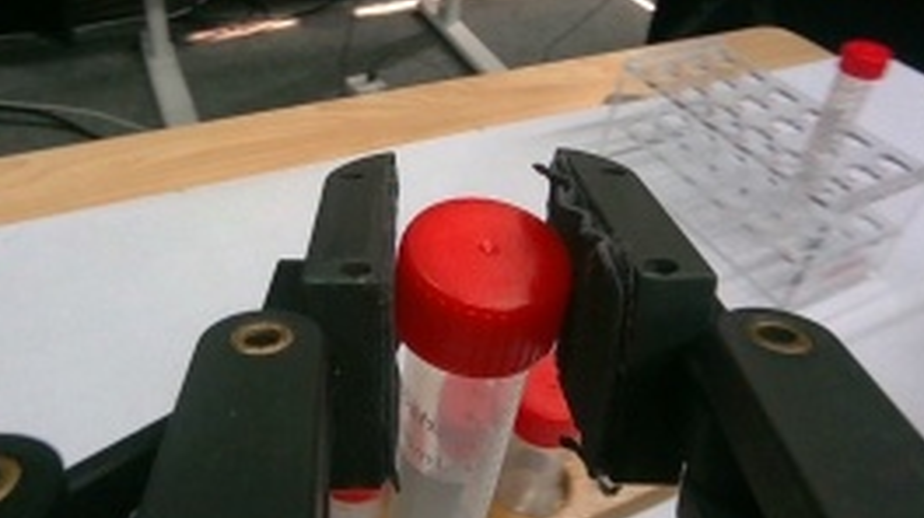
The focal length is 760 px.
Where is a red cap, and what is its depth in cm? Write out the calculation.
Pixel: (481, 253)
Edge pixels: (483, 201), (483, 376)
Apparent size = 376 - 201 = 175 px
Physical size ≈ 2.1 cm
Distance = focal length * physical size / apparent size = 760 * 2.1 / 175 = 9.1 cm
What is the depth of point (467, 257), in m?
0.089
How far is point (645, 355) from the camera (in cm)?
7.3
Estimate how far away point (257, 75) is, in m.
1.762
